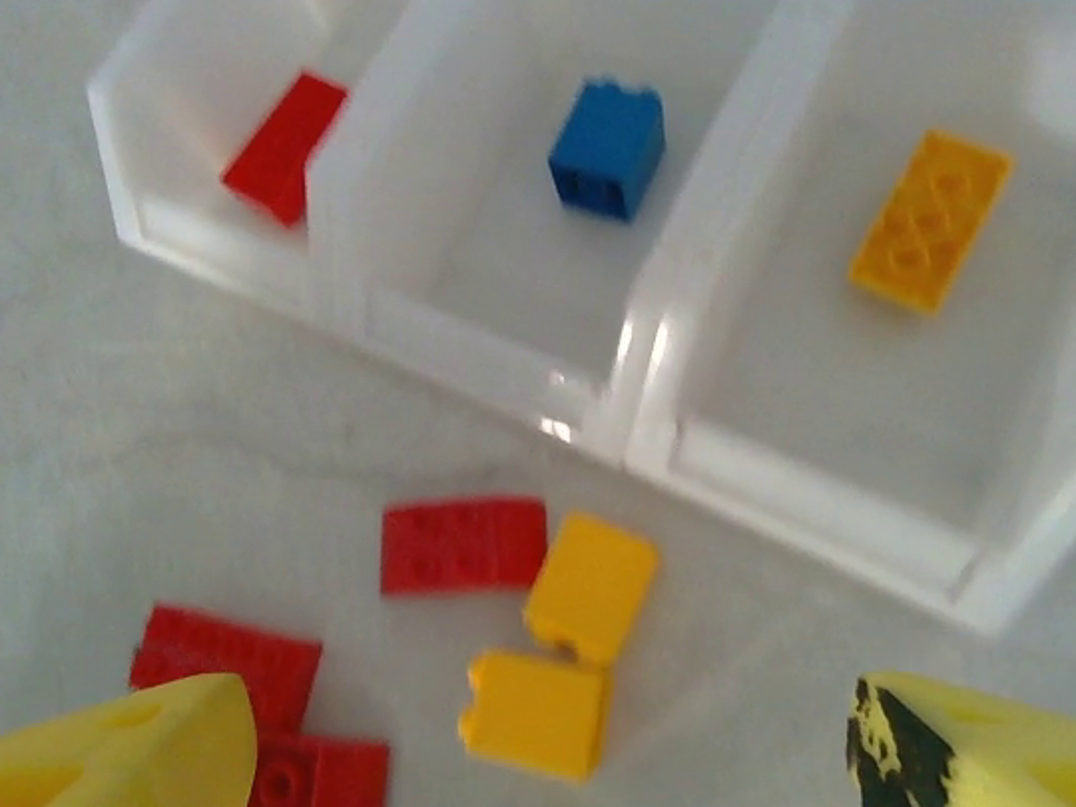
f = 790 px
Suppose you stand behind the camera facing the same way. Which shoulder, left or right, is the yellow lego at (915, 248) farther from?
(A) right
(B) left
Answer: (B) left
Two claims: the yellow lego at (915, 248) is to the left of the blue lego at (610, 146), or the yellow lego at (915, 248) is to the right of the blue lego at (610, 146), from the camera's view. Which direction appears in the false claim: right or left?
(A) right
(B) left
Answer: (B) left
